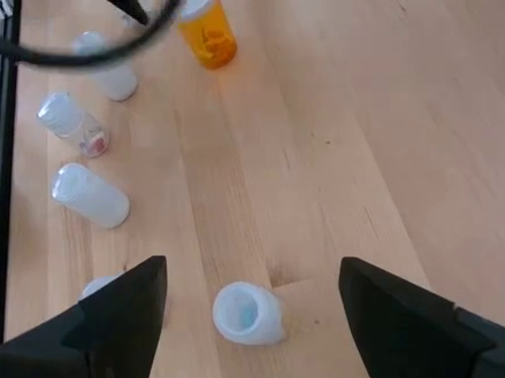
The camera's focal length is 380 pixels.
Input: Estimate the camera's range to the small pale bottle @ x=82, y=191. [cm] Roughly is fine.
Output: 27 centimeters.
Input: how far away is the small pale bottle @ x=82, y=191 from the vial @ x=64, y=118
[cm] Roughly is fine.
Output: 8 centimeters.
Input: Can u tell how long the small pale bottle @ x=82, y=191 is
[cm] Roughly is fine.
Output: 6 centimeters.
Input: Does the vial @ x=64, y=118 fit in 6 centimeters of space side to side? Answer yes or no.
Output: Yes.
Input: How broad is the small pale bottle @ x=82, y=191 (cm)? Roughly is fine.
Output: 3 centimeters.
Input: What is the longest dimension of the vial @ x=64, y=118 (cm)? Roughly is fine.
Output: 7 centimeters.
